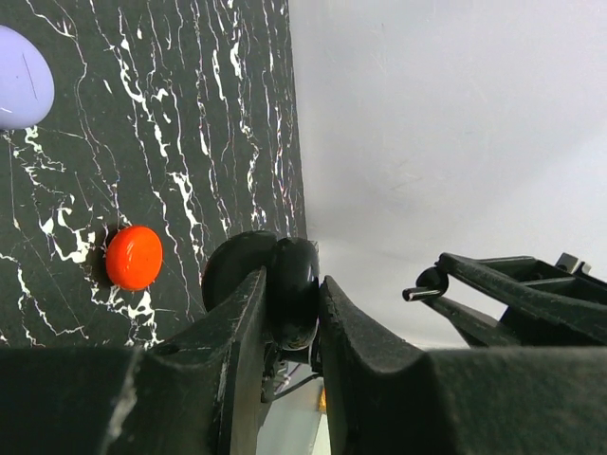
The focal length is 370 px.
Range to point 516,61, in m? about 0.599 meters
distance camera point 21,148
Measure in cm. about 20.6 centimeters
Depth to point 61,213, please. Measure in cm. about 23.2 centimeters
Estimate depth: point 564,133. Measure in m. about 0.621 meters
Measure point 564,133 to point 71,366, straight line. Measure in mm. about 776 millimeters
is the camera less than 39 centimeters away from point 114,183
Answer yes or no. yes
